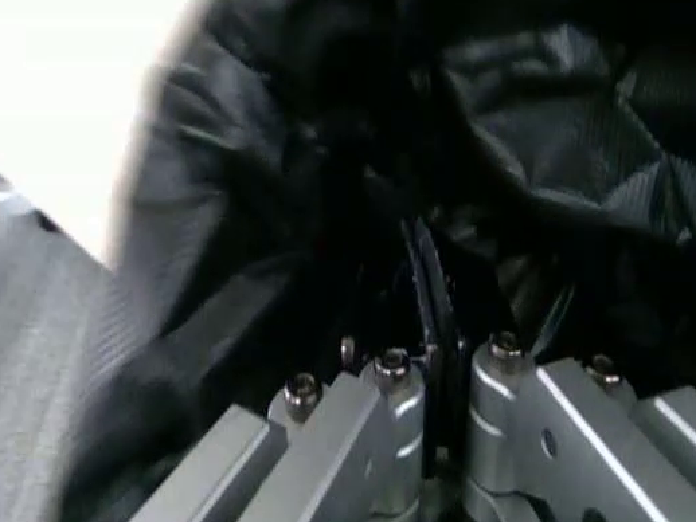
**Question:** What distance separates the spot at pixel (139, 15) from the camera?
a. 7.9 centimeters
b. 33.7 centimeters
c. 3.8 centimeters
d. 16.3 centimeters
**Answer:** b.

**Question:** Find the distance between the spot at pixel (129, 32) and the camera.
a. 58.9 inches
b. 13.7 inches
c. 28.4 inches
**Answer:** b.

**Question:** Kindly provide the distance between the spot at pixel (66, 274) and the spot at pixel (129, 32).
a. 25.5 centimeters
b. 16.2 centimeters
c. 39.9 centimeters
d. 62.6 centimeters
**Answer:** d.

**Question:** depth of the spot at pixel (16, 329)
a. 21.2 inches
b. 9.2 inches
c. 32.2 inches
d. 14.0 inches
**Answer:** c.

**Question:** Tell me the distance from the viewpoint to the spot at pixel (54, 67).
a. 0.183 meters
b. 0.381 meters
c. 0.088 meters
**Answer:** b.

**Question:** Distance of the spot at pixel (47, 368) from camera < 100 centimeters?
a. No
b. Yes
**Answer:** b.

